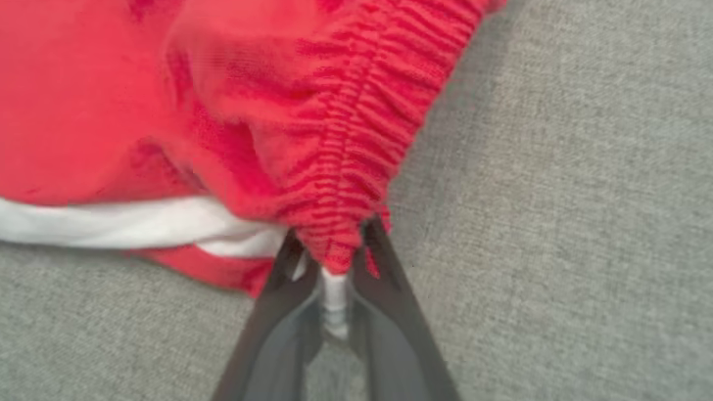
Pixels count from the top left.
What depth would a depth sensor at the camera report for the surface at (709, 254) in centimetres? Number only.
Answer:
10.4
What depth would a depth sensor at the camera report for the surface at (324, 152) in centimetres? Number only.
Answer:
9.0
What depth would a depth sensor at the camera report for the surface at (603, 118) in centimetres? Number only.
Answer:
11.9
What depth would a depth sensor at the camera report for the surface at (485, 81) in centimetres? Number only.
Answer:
12.7
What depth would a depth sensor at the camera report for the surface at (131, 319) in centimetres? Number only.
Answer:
11.6
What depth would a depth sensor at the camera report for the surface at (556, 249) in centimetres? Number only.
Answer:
10.8
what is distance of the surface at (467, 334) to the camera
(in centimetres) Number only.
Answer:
10.4
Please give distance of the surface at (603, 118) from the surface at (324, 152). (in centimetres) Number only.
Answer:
7.2
